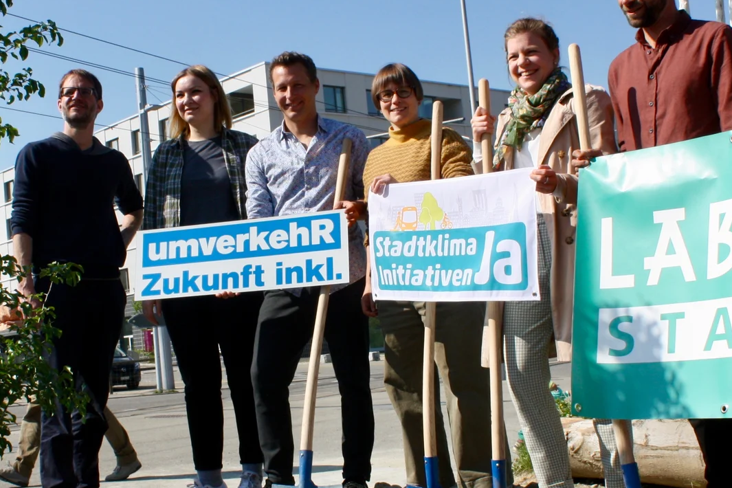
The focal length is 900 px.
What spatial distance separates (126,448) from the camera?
20.6 feet

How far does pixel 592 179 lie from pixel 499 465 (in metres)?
1.24

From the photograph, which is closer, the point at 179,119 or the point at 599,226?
the point at 599,226

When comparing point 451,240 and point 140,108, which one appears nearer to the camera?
point 451,240

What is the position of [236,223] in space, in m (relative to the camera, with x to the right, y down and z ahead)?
(-0.68, -0.11, 4.78)

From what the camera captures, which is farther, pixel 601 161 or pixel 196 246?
pixel 196 246

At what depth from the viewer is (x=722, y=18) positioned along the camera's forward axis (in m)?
8.23

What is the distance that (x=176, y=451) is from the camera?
783cm

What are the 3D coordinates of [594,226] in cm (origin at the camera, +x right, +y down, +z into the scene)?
(88, -7, 343)

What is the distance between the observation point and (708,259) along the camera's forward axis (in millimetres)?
3061

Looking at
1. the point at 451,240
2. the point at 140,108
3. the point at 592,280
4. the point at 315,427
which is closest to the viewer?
the point at 592,280

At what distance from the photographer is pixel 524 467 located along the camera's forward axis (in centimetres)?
522

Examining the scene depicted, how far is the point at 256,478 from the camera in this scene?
188 inches

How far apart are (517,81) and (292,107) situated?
1.35m

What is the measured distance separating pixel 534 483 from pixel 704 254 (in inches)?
79.2

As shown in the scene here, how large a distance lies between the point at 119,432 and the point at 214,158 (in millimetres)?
2322

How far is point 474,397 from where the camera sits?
4280 millimetres

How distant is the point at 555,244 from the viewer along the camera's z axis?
147 inches

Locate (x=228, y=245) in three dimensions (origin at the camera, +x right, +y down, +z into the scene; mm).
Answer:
(-723, 10, 4789)

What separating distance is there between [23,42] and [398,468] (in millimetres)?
3529

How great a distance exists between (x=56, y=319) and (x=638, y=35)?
3097 mm

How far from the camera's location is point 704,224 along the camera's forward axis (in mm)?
3094

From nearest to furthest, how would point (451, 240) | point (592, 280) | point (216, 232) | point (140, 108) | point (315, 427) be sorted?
point (592, 280), point (451, 240), point (216, 232), point (315, 427), point (140, 108)
